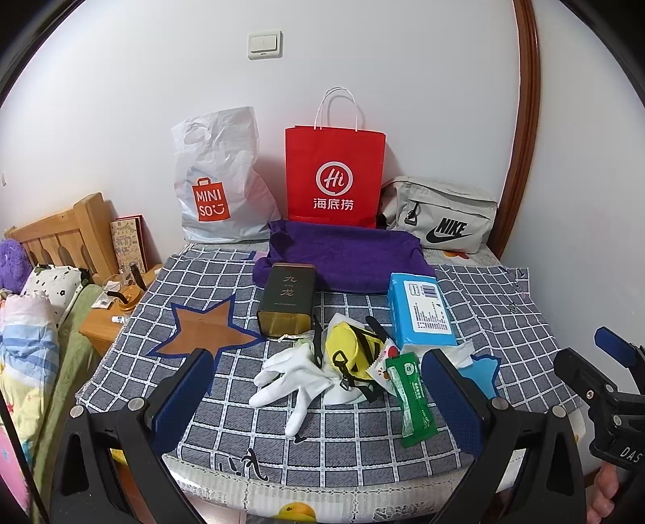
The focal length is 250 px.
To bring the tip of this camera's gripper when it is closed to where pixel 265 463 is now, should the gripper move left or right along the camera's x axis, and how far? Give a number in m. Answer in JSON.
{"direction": "left", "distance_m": 0.061}

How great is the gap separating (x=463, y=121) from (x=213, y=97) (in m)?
0.720

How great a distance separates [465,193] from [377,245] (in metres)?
0.305

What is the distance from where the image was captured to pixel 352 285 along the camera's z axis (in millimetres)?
454

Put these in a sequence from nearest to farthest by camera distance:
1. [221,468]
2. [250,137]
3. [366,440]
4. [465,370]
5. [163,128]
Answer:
1. [221,468]
2. [366,440]
3. [465,370]
4. [250,137]
5. [163,128]

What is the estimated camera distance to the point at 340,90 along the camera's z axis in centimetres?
50.7

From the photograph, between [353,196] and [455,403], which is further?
[353,196]

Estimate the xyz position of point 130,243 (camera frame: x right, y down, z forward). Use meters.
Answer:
(-0.693, -0.136, 0.715)

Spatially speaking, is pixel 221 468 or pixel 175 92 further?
pixel 175 92

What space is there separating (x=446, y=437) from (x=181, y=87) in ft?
3.193

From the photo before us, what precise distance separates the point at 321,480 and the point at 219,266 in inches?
17.97

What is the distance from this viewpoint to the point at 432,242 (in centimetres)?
60.7

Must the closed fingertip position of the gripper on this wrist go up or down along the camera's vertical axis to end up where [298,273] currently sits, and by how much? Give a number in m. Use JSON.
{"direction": "up", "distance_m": 0.045}

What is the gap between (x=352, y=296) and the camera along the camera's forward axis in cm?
46.6

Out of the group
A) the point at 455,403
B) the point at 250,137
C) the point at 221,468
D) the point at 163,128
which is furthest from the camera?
the point at 163,128

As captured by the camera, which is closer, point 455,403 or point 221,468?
point 455,403

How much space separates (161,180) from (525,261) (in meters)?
1.218

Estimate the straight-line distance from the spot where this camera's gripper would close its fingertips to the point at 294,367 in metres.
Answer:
0.173

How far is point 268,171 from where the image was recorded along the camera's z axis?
64.7 centimetres

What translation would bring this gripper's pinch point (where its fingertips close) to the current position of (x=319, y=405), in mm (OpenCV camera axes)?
(2, 129, 164)

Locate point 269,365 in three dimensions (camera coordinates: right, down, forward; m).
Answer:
(-0.066, 0.115, 0.316)

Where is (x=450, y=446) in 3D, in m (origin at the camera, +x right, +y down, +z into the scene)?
(0.173, 0.218, 0.236)

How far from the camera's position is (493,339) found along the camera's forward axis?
37.1 centimetres

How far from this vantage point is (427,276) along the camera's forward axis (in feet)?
1.405

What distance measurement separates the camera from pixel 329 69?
46.8 centimetres

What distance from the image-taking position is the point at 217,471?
0.207 m

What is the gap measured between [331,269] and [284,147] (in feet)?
1.224
